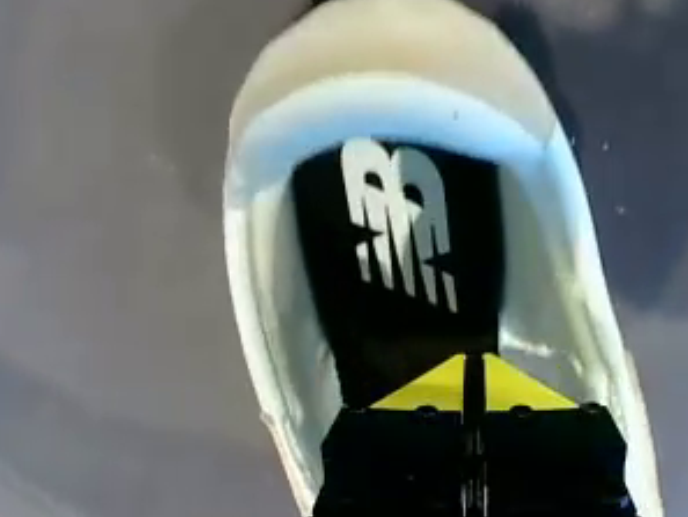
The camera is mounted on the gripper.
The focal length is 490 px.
Prompt: Tell me which of the black insole at x=397, y=249 and the spot at x=267, y=318 sits nearer to the lens.
Options: the black insole at x=397, y=249 | the spot at x=267, y=318
Response: the spot at x=267, y=318

Prompt: Which one is more distant from the lens: the spot at x=72, y=40 or the spot at x=436, y=279?
Options: the spot at x=436, y=279 | the spot at x=72, y=40
Response: the spot at x=72, y=40

Prompt: closer to camera: the spot at x=126, y=446 or the spot at x=357, y=246?
Options: the spot at x=126, y=446 | the spot at x=357, y=246
Response: the spot at x=357, y=246

